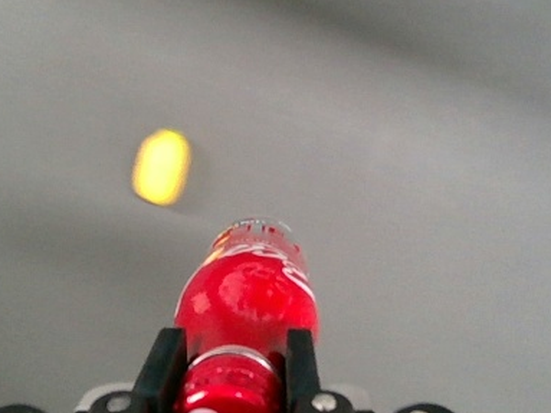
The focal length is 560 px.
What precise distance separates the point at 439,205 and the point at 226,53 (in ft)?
1.02

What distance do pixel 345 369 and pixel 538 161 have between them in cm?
34.3

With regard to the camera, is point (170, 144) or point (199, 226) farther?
point (199, 226)

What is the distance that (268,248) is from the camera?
0.21 metres

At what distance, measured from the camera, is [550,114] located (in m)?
0.66

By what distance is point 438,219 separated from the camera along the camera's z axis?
674mm

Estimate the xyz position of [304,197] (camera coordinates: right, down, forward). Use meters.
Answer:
(0.034, -0.011, 0.669)

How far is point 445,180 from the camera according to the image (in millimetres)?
667

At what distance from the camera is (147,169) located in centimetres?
61.7

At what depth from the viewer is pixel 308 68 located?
64.7cm

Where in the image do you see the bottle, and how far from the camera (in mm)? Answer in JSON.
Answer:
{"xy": [238, 371], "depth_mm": 128}

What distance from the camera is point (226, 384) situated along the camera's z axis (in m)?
0.12

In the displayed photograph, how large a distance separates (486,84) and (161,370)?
2.027ft

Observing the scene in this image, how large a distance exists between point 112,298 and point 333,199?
29.5cm

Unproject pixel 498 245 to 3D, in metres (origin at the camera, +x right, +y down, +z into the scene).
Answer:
(0.269, 0.046, 0.679)

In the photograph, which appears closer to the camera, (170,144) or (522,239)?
(170,144)

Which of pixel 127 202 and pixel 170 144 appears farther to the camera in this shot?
pixel 127 202

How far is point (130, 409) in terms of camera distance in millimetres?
110
